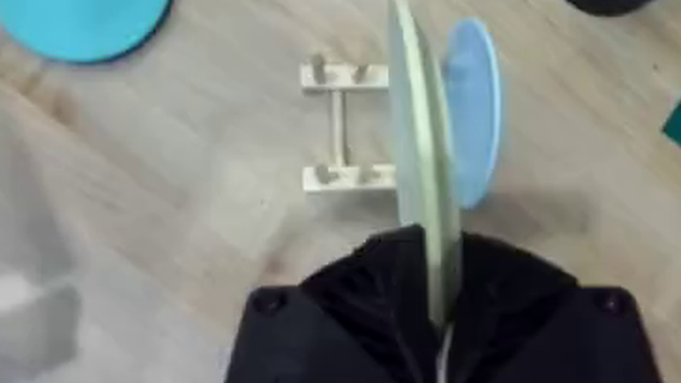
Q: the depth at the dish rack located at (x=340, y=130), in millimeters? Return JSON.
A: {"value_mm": 472}
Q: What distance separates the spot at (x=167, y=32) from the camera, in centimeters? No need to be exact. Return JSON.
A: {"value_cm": 48}
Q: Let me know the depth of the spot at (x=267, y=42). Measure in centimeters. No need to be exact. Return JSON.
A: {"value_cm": 48}
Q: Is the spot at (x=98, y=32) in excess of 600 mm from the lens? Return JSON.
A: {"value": false}
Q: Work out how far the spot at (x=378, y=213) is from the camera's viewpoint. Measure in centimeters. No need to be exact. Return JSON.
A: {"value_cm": 47}
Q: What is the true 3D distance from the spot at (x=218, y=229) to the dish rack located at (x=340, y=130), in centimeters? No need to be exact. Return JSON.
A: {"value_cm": 11}
